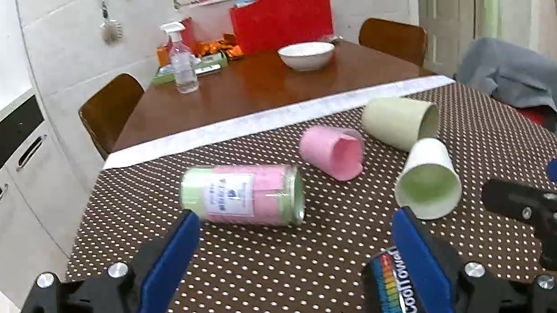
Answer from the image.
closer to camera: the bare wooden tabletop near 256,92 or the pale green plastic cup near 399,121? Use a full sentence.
Between the pale green plastic cup near 399,121 and the bare wooden tabletop near 256,92, the nearer to the camera turns out to be the pale green plastic cup.

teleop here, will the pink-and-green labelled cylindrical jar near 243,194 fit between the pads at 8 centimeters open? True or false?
True

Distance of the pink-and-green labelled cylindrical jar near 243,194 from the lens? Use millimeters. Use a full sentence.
Seen from the camera, the pink-and-green labelled cylindrical jar near 243,194 lies at a depth of 281 millimeters.

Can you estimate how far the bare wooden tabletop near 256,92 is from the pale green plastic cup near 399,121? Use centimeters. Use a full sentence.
Going straight from the pale green plastic cup near 399,121 to the bare wooden tabletop near 256,92 covers 42.3 centimeters.

